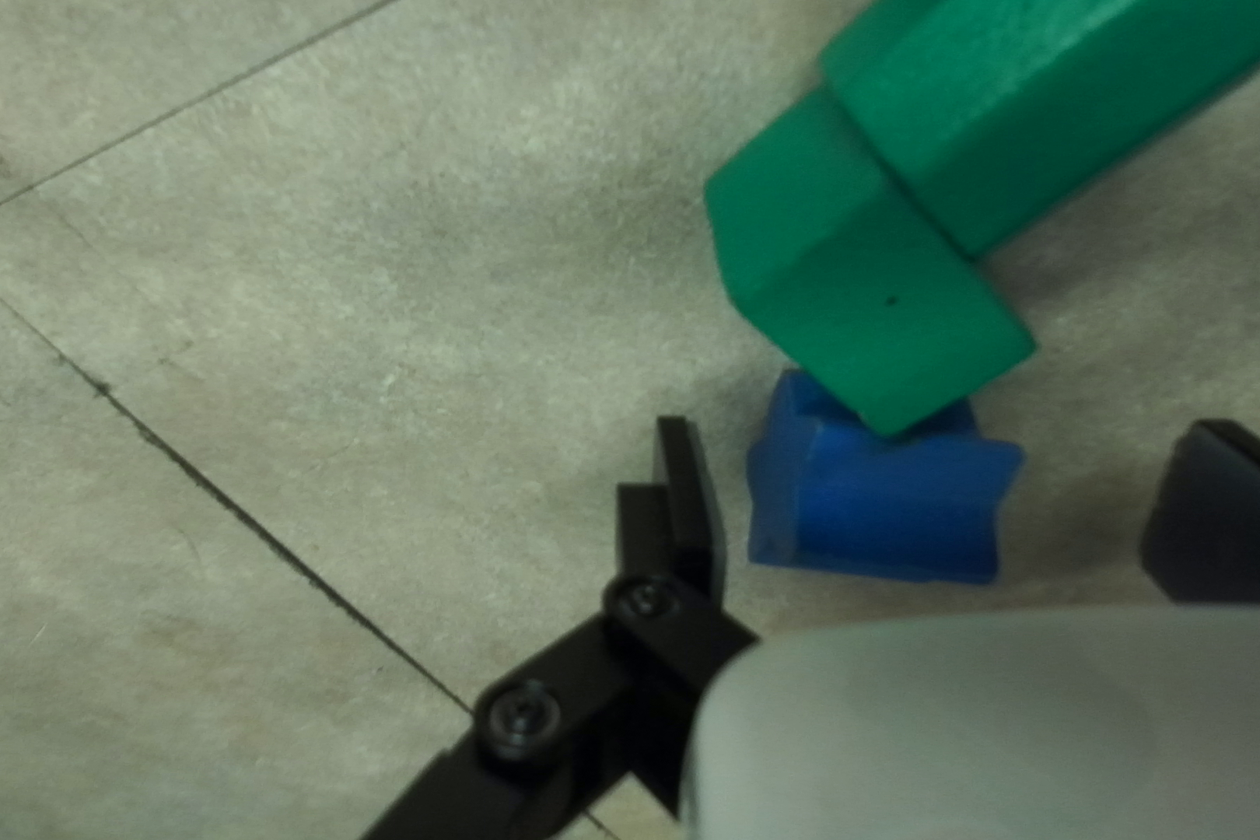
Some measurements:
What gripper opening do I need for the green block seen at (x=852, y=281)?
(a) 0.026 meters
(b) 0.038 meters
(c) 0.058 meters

a

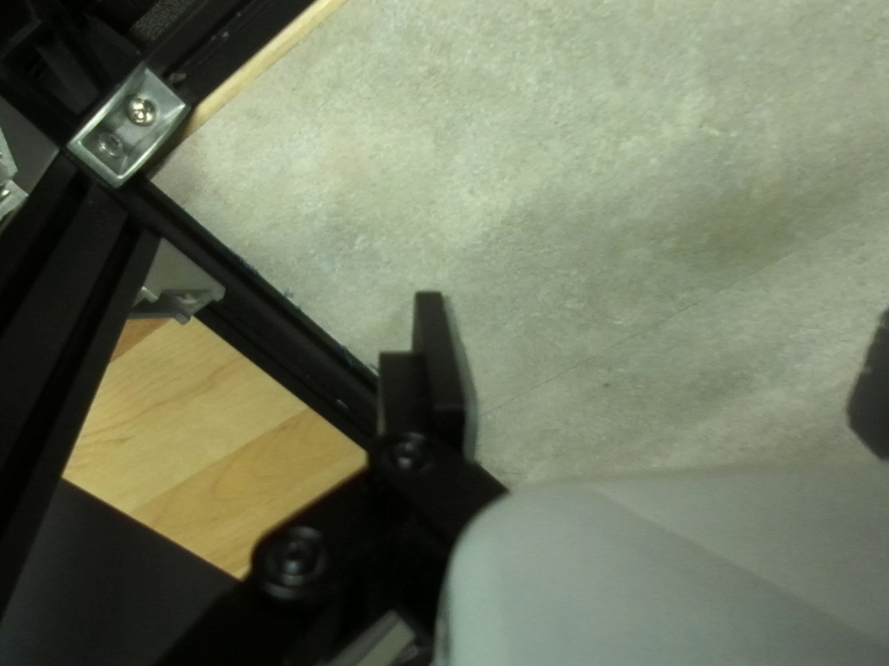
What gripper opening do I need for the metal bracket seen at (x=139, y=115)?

0.021 meters

